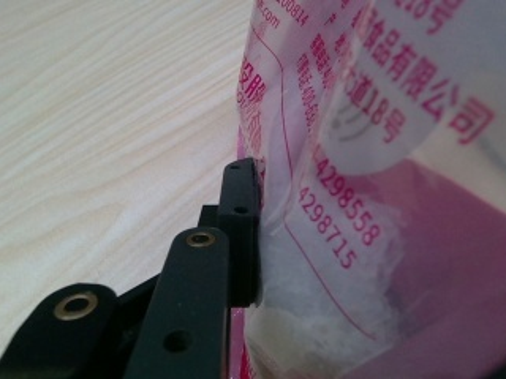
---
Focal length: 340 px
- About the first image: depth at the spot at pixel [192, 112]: 0.182 m
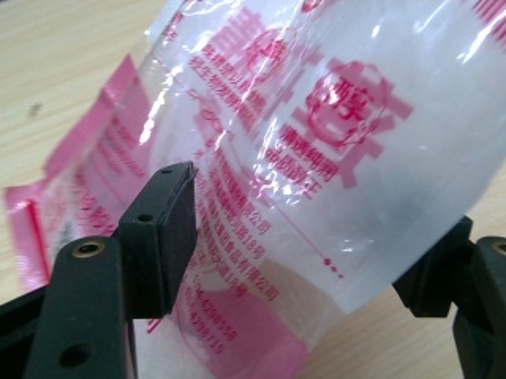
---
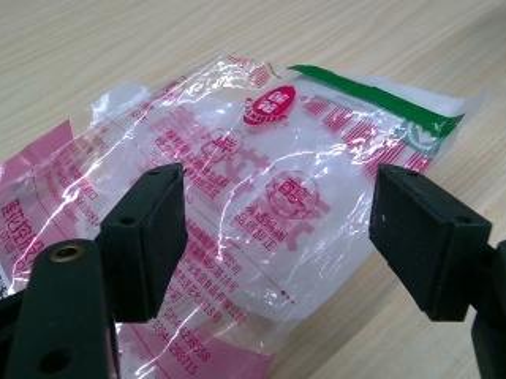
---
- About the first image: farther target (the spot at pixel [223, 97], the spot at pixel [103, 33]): the spot at pixel [103, 33]
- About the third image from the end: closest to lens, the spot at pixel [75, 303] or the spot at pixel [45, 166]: the spot at pixel [75, 303]
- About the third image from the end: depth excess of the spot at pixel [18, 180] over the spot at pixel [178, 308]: 0.109 m
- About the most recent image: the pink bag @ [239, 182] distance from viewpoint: 0.141 m
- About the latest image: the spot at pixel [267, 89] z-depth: 0.171 m
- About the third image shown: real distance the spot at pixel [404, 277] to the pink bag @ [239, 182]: 0.076 m
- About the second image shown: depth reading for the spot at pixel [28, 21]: 0.326 m
